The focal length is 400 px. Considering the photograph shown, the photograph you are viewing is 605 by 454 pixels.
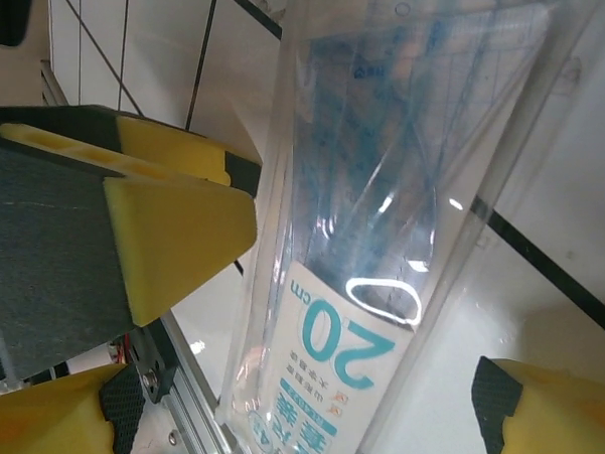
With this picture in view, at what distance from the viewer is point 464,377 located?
0.351 feet

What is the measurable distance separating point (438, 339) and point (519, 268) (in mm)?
32

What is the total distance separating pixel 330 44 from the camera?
0.403 ft

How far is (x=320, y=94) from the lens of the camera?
5.07 inches

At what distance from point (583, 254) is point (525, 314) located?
1.9 centimetres

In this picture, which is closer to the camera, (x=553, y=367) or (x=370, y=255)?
(x=553, y=367)

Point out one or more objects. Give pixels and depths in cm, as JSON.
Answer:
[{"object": "sleeve", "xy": [379, 221], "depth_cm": 12.0}]

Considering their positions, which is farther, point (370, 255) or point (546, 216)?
point (370, 255)

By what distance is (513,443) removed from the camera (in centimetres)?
7.6

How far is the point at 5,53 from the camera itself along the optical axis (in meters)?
0.443

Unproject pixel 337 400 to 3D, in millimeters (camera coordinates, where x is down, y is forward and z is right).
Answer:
(64, 145, 13)

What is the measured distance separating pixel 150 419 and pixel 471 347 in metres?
0.334

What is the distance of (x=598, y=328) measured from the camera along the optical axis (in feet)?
0.268

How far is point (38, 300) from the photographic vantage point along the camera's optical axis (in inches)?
3.34

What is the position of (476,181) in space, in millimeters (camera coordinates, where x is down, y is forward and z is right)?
(-11, 96, 42)

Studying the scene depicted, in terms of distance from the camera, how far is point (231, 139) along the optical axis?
0.177 m

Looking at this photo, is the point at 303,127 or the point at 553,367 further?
the point at 303,127

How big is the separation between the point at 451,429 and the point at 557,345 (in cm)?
4.2
